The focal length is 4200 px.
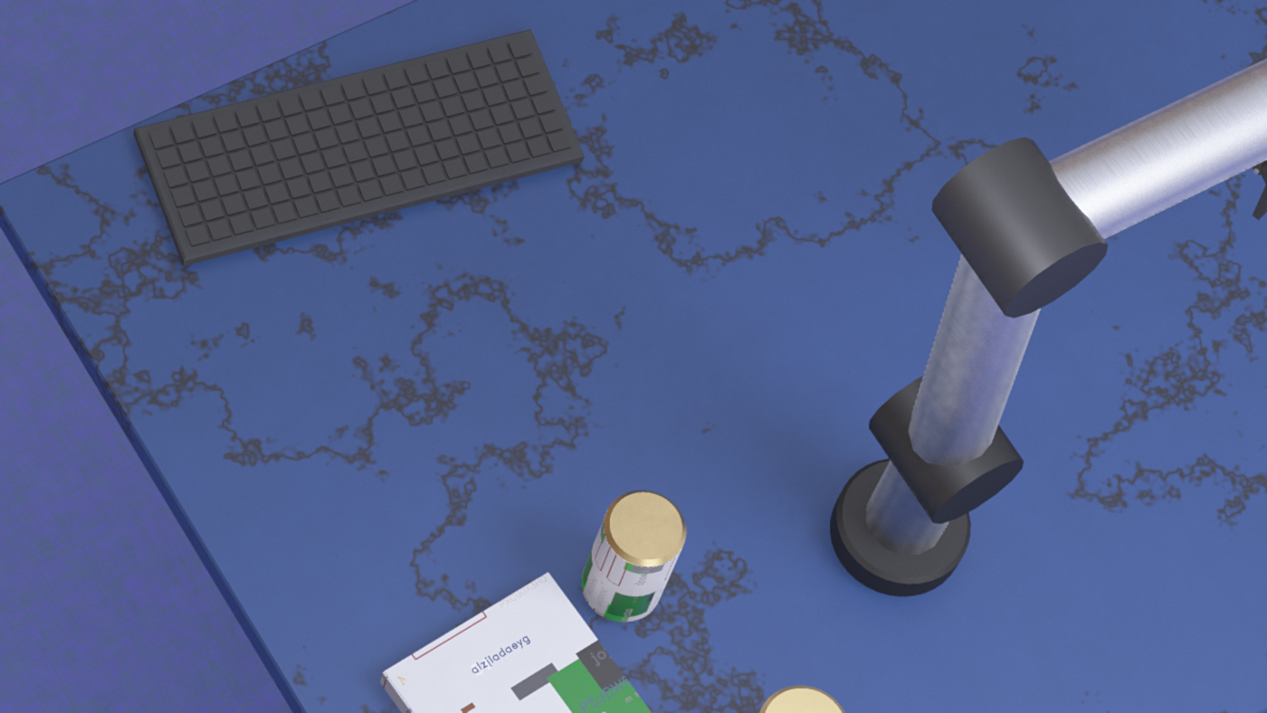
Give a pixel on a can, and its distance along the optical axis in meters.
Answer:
(633, 556), 3.291 meters

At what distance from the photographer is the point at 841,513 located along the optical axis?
3.44m

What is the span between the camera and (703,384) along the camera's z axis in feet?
11.51

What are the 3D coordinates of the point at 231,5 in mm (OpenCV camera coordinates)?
(-422, -367, 4406)

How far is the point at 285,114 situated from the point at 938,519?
2.189 ft

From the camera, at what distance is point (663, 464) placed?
11.377 ft

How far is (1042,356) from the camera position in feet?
11.72

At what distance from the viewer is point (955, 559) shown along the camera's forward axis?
3.44 metres

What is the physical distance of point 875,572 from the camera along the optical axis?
3421 mm

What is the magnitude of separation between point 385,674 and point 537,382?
0.997 feet

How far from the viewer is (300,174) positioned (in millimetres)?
3512

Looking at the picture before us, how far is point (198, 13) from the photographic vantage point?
14.420 feet

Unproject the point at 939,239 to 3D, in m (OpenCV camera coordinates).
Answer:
(0.263, -0.101, 3.608)

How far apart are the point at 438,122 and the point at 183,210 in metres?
0.23

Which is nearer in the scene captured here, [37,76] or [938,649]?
[938,649]

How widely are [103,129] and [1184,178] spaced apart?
64.66 inches

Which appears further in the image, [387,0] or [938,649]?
[387,0]

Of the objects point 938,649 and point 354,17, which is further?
point 354,17
